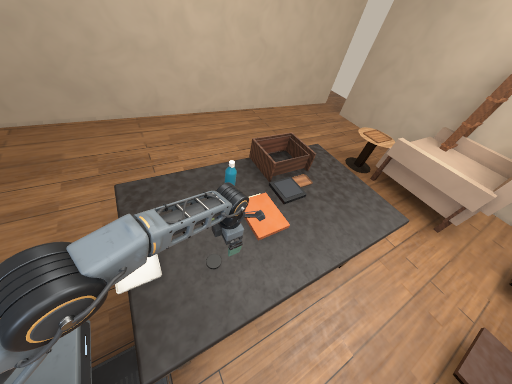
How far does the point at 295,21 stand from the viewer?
10.472 feet

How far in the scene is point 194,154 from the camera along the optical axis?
263.2cm

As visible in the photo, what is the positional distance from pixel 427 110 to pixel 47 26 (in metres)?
5.054

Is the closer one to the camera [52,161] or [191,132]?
[52,161]

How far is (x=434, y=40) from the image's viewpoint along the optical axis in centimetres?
287.2

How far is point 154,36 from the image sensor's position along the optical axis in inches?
97.85

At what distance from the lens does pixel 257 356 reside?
4.240 feet

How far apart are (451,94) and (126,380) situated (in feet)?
15.142

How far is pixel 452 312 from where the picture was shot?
5.629ft

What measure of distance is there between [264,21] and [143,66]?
74.95 inches

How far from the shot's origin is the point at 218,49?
293.1 centimetres

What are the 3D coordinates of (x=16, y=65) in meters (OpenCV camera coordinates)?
(-2.578, -1.362, 2.108)

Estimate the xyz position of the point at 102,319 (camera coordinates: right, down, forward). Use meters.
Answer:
(-1.013, 0.841, 1.292)

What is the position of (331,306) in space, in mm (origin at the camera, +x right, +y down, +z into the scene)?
(611, 926, 1584)

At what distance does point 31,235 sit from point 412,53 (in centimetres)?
524.0

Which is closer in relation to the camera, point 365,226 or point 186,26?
point 365,226

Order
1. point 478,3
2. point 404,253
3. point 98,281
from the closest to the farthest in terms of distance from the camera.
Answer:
point 98,281 → point 404,253 → point 478,3

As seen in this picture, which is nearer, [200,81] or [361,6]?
[200,81]

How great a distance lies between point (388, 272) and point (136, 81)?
3.820 meters

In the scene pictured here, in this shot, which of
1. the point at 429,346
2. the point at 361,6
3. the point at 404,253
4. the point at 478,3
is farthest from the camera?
the point at 361,6

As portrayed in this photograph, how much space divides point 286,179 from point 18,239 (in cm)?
214.0

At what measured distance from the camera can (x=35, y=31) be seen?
2016 mm

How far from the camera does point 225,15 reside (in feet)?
8.830
